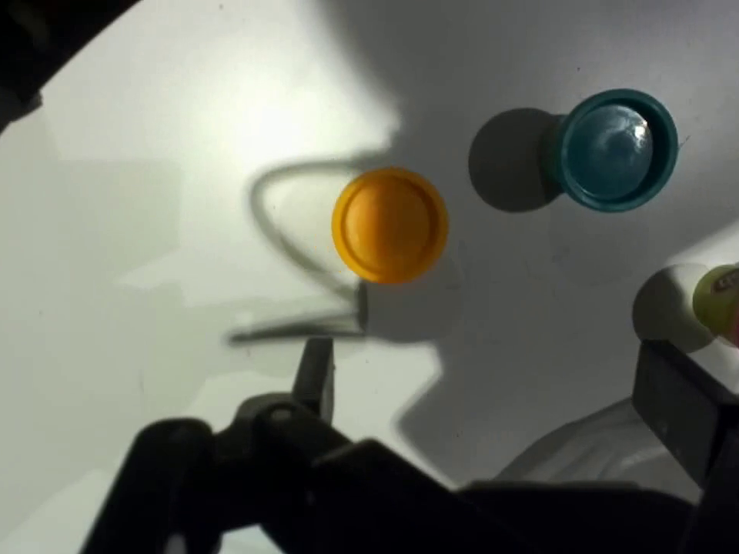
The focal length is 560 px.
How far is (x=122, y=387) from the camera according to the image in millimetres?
320

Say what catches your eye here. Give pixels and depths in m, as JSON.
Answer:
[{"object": "orange-lidded cup", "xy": [389, 225], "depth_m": 0.247}]

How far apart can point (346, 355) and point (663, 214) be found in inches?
7.35

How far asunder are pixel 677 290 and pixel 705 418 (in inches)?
8.08

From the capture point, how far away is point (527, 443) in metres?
0.33

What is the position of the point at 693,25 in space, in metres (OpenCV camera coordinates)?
(0.160, -0.124, 0.277)

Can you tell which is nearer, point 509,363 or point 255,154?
point 255,154

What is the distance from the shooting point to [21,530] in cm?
34.1

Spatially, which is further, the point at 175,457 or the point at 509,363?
the point at 509,363

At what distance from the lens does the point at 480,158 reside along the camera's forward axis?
292mm

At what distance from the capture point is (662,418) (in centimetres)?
14.3

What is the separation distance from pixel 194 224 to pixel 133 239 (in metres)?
0.03

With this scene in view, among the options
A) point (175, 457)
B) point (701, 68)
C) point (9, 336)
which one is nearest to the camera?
point (175, 457)

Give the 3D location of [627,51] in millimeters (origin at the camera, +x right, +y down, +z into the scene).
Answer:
(129, -112, 280)

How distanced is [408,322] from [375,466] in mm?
221

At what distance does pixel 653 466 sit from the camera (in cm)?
28.2

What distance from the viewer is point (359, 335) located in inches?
12.32

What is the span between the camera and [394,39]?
280mm
